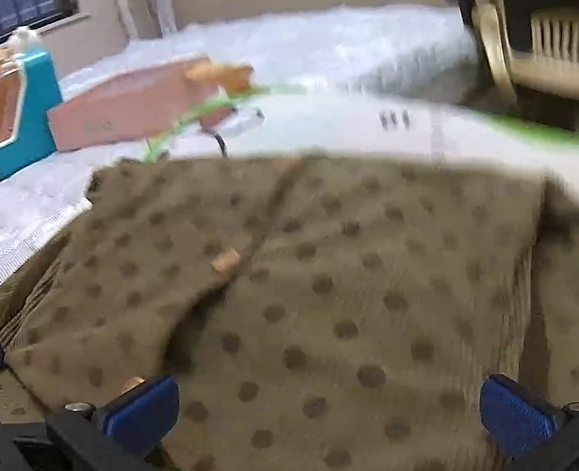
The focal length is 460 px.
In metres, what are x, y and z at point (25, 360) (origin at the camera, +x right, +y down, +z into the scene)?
(-0.125, 0.055, 0.189)

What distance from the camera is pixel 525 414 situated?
3.43 inches

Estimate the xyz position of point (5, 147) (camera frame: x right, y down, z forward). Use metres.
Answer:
(-0.433, -0.140, 0.608)

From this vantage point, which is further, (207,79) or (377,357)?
(207,79)

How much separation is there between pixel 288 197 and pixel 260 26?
127.9 centimetres

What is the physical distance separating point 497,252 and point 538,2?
97.7 centimetres

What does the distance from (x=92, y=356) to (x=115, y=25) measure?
2.861 meters

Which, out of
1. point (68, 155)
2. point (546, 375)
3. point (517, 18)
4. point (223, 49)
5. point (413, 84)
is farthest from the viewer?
point (223, 49)

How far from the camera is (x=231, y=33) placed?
136.7cm

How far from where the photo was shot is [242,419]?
0.527ft

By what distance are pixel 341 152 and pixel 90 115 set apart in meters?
0.413

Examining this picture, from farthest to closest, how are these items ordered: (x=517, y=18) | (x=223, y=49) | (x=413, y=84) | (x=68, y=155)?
(x=223, y=49) > (x=517, y=18) > (x=413, y=84) > (x=68, y=155)

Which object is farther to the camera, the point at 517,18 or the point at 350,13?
the point at 350,13

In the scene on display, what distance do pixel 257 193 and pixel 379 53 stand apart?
2.134ft

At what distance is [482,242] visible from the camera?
200mm

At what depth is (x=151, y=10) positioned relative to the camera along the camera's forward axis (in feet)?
8.229

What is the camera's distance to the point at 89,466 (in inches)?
2.61

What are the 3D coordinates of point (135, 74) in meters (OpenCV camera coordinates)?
(-0.267, -0.279, 0.742)

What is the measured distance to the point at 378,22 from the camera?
3.587ft

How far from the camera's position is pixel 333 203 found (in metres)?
0.234

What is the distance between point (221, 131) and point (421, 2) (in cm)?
113.3

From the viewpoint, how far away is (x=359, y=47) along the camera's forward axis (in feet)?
2.796

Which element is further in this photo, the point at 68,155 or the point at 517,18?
the point at 517,18
